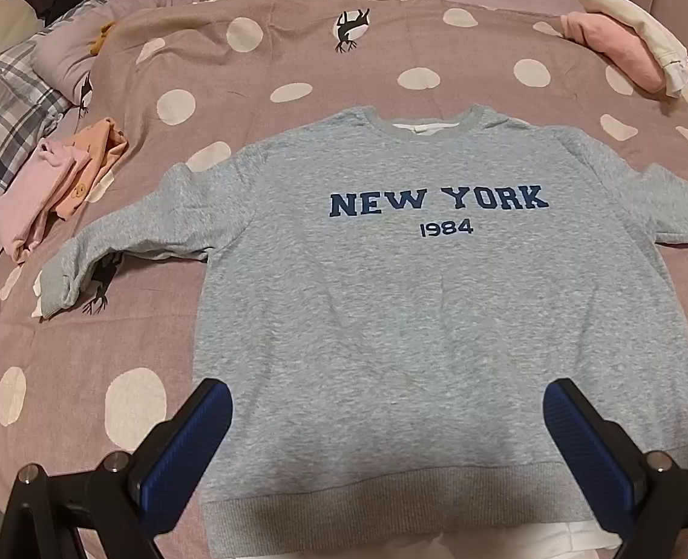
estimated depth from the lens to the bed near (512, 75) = 0.501 m
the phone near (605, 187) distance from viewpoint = not in the image
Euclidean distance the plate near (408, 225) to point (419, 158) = no plate in this image
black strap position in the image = not visible
